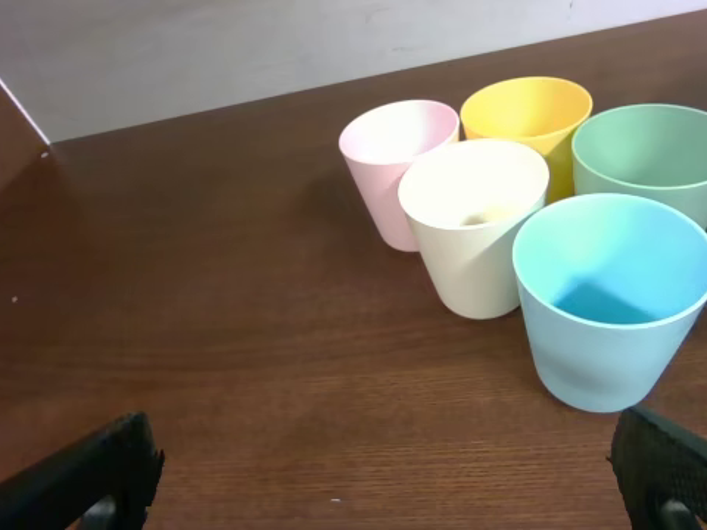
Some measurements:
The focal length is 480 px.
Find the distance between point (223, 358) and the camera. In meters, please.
~0.318 meters

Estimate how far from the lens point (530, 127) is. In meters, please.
~0.318 meters

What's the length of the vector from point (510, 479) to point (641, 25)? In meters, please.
~0.527 meters

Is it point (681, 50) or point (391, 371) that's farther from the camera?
point (681, 50)

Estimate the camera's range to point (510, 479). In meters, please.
~0.213 meters

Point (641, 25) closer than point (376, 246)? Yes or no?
no

